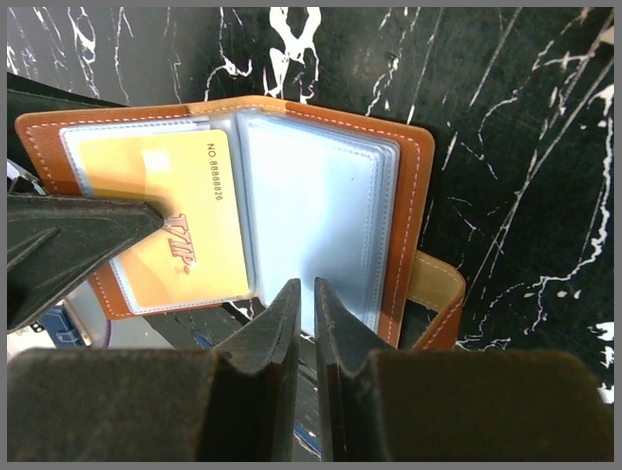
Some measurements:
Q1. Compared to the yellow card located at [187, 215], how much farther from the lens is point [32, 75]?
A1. 13.5 centimeters

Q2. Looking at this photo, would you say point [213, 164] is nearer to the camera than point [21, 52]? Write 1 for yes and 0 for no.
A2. 1

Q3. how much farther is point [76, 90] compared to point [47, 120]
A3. 12.7 centimeters

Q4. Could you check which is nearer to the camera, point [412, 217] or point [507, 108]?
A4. point [507, 108]

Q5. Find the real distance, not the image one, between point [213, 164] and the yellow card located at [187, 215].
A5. 2.5 centimeters

